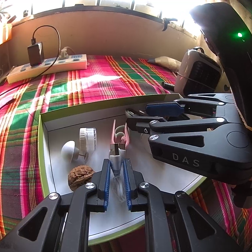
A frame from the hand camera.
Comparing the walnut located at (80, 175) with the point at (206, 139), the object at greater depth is the walnut located at (80, 175).
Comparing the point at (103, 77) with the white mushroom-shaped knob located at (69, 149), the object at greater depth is the point at (103, 77).
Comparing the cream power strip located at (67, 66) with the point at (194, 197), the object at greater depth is the cream power strip located at (67, 66).
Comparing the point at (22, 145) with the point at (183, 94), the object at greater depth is the point at (183, 94).
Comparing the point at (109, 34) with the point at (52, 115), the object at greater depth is the point at (109, 34).
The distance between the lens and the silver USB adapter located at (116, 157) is 5in.
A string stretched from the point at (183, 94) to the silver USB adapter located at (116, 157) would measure 9in.
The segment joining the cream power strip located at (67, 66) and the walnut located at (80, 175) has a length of 11in.
